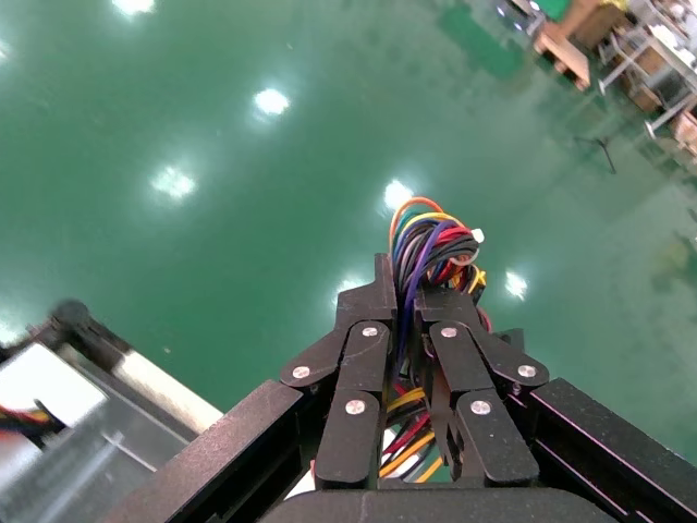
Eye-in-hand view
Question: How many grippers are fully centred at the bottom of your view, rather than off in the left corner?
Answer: Just one

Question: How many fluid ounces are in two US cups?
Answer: There are 16 US fluid ounces in two US cups.

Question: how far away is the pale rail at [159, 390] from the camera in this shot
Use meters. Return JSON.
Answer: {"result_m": 0.46}

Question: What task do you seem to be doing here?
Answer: You seem to be handling a bundle of multicoloured wires, perhaps to pick it up or move it.

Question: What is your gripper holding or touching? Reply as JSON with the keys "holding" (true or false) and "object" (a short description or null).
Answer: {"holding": true, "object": "bundle of multicoloured wires"}

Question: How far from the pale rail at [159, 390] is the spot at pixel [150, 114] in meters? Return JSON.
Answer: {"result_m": 1.83}

